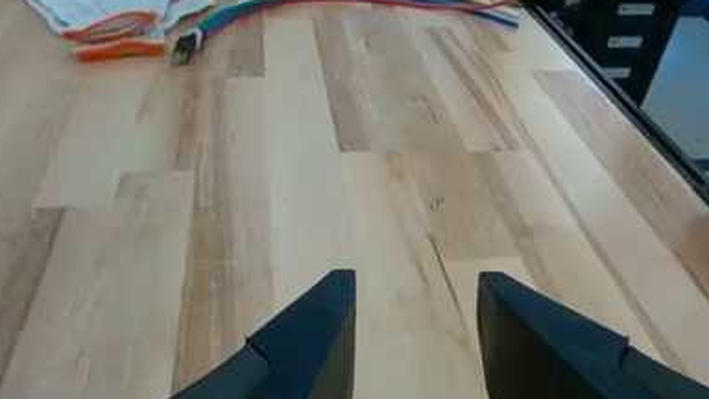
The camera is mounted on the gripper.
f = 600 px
camera-to-point (117, 364) distance (centimeters): 25.8
camera-to-point (602, 398) distance (centimeters): 6.1
camera-to-point (348, 327) distance (centimeters): 9.0
camera-to-point (660, 327) distance (centimeters): 29.1
camera-to-point (680, 357) distance (centimeters): 27.7
camera-to-point (552, 113) distance (centimeters): 45.2
point (680, 357) ↔ point (660, 327) distance (centimeters): 1.8
line length point (552, 113) to point (348, 327) (centimeters): 40.1
